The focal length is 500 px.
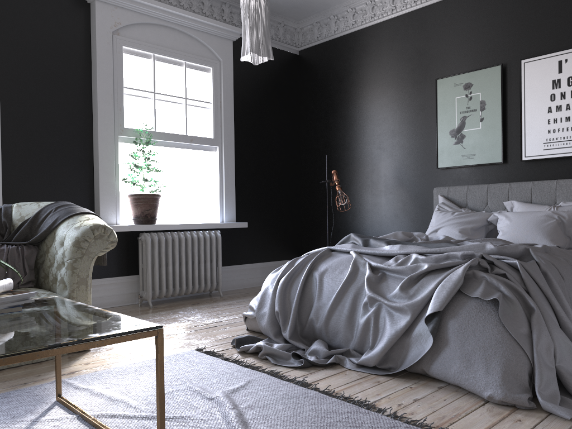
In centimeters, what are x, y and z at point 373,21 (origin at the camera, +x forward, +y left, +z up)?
(656, -117, 269)

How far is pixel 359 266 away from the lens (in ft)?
11.6

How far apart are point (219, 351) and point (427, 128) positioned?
12.9 ft

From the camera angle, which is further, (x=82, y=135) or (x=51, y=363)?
(x=82, y=135)

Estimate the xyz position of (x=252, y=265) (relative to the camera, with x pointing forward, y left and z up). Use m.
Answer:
(6.95, 0.47, -0.57)

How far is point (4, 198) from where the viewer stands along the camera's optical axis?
4788 mm

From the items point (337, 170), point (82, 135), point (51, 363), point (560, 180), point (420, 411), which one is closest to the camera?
point (420, 411)

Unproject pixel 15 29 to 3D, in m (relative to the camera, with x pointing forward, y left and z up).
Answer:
(4.86, 2.65, 1.91)

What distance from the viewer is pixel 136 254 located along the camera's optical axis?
5736 mm

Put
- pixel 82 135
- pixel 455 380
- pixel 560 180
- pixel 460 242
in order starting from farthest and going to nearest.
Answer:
1. pixel 82 135
2. pixel 560 180
3. pixel 460 242
4. pixel 455 380

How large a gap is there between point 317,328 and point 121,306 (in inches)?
115

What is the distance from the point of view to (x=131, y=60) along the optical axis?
5613 millimetres

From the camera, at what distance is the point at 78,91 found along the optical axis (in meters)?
5.28

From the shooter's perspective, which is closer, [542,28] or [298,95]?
[542,28]

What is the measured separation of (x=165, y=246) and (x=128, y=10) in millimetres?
2657

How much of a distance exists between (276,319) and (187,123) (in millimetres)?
3331

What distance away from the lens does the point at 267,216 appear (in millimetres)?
7158

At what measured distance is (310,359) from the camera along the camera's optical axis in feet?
10.7

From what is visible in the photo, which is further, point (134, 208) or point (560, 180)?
point (134, 208)

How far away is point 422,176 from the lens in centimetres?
613

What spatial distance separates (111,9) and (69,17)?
1.46ft

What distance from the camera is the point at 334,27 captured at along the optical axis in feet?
23.0

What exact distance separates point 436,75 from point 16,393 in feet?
17.6
